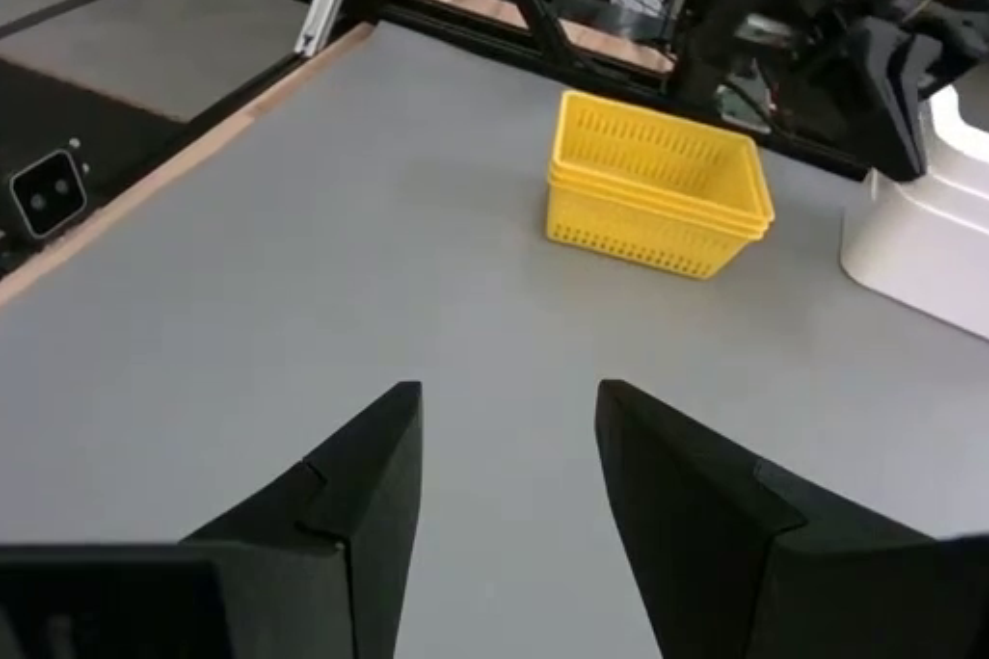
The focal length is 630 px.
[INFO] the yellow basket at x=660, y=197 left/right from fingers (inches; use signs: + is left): -4.5
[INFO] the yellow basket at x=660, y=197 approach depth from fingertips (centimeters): 31.2
